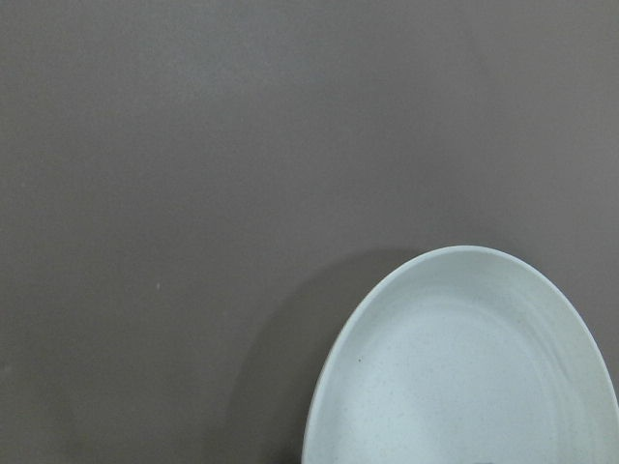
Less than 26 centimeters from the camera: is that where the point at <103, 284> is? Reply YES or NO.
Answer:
YES
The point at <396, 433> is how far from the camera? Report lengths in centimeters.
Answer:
Roughly 21.3 centimeters.
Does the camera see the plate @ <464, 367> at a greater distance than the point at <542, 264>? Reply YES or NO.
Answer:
NO
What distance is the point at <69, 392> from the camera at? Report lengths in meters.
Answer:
The depth is 0.162 meters.
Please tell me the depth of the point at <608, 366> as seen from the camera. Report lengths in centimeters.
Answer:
That's 30.2 centimeters.
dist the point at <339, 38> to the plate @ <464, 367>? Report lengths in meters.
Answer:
roughly 0.194 meters
